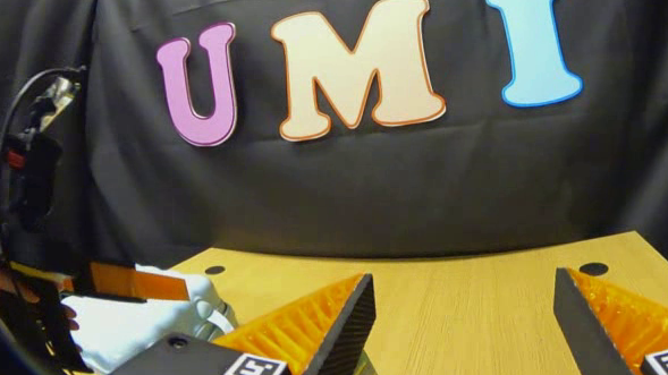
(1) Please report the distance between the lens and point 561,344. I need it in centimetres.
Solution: About 40 cm
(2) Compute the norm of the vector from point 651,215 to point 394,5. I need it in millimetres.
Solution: About 821 mm
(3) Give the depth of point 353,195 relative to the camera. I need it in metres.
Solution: About 0.80 m
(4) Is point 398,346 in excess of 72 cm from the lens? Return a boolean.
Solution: False
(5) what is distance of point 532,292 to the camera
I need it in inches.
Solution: About 22 in
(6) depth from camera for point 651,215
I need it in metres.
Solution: About 0.60 m
